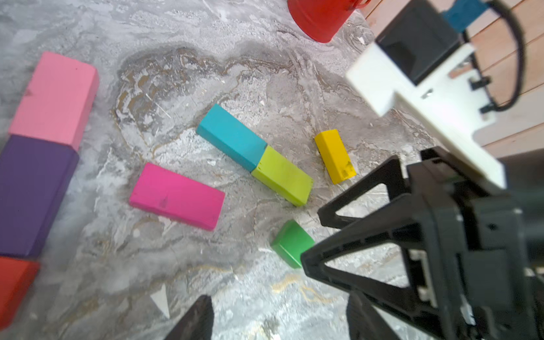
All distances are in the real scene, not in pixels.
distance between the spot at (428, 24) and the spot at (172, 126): 182 millimeters
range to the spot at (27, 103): 138 millimeters
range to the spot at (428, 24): 96 millimeters
